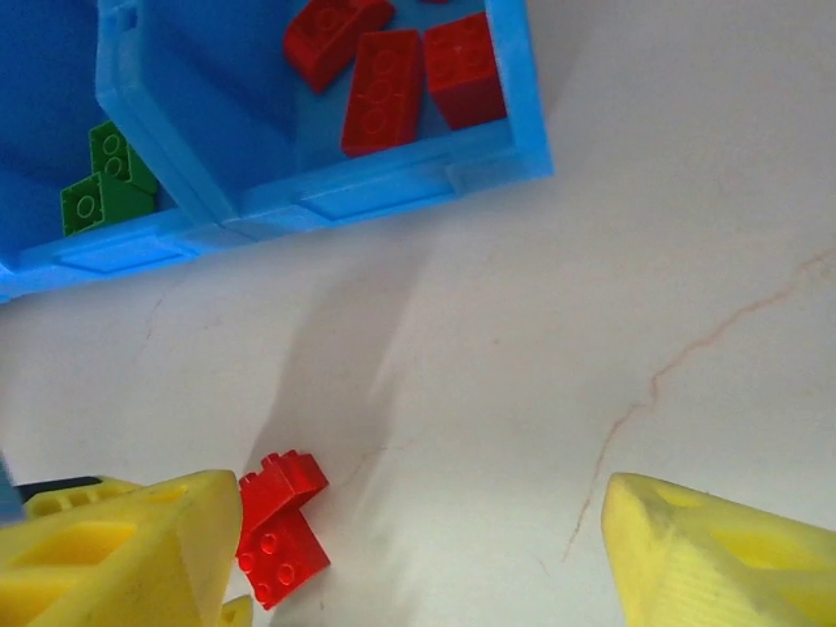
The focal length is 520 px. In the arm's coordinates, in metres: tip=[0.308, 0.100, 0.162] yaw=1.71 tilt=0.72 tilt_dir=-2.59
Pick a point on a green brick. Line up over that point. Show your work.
Green brick: pixel (99, 201)
Going straight down, the gripper lands at: (529, 444)
Offset right in the image: about -0.230 m
Offset up in the image: about 0.129 m
Image right, in the arm's axes = (cos(yaw), sin(yaw)) = (cos(1.71), sin(1.71)) = (-0.139, 0.990)
Image up, in the arm's axes = (-sin(yaw), cos(yaw)) = (-0.990, -0.139)
Move = offset right * image right + offset up * image up = -0.230 * (-0.139, 0.990) + 0.129 * (-0.990, -0.139) = (-0.096, -0.246) m
New position = tip + move = (0.308, 0.100) + (-0.096, -0.246) = (0.212, -0.146) m
Length of the move = sqrt((-0.096)^2 + (-0.246)^2) = 0.264 m
Lined up before moving (within 0.02 m)? 0.264 >= 0.02, so no
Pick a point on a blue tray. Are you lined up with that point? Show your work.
Blue tray: pixel (192, 79)
Going straight down, the gripper lands at: (529, 444)
Offset right in the image: about -0.128 m
Offset up in the image: about 0.155 m
Image right, in the arm's axes = (cos(yaw), sin(yaw)) = (cos(1.71), sin(1.71)) = (-0.139, 0.990)
Image up, in the arm's axes = (-sin(yaw), cos(yaw)) = (-0.990, -0.139)
Move = offset right * image right + offset up * image up = -0.128 * (-0.139, 0.990) + 0.155 * (-0.990, -0.139) = (-0.136, -0.148) m
New position = tip + move = (0.308, 0.100) + (-0.136, -0.148) = (0.172, -0.048) m
Length of the move = sqrt((-0.136)^2 + (-0.148)^2) = 0.201 m
Lined up (within 0.02 m)? 0.201 >= 0.02, so no
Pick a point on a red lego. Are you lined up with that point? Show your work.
Red lego: pixel (463, 75)
Going straight down, the gripper lands at: (529, 444)
Offset right in the image: about -0.018 m
Offset up in the image: about 0.161 m
Image right, in the arm's axes = (cos(yaw), sin(yaw)) = (cos(1.71), sin(1.71)) = (-0.139, 0.990)
Image up, in the arm's axes = (-sin(yaw), cos(yaw)) = (-0.990, -0.139)
Move = offset right * image right + offset up * image up = -0.018 * (-0.139, 0.990) + 0.161 * (-0.990, -0.139) = (-0.157, -0.040) m
New position = tip + move = (0.308, 0.100) + (-0.157, -0.040) = (0.151, 0.060) m
Length of the move = sqrt((-0.157)^2 + (-0.040)^2) = 0.162 m
Lined up (within 0.02 m)? 0.162 >= 0.02, so no
